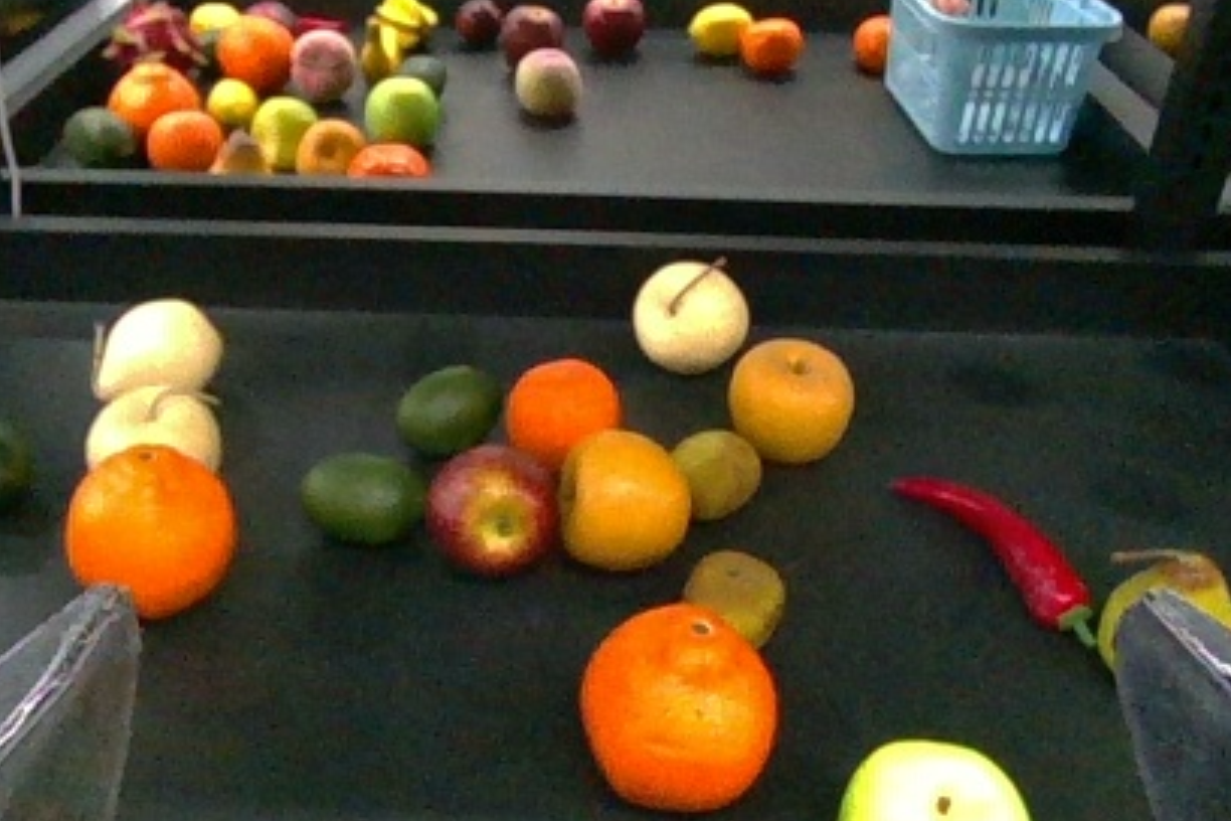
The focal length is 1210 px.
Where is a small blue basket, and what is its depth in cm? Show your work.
Location: (1000, 49)
Edge pixels: (891, 28), (1120, 28)
Span in the image = 1120 - 891 = 229 px
Real span ≈ 28.6 cm
Distance = focal length · real span / span in the image = 1210 · 28.6 / 229 = 151.1 cm
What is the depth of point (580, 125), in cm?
153.7
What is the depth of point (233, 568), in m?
0.754
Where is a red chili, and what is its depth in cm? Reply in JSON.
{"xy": [1003, 547], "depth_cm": 76.2}
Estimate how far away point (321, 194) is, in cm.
113.6
